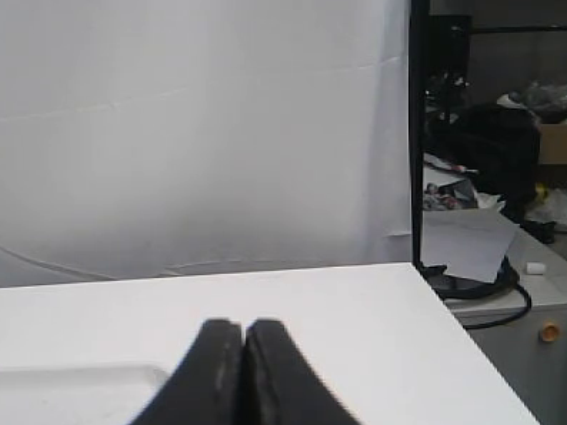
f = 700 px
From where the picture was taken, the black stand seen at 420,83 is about 767 mm away.
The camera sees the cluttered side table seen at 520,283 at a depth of 1020 mm.
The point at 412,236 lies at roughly 826 mm from the camera.
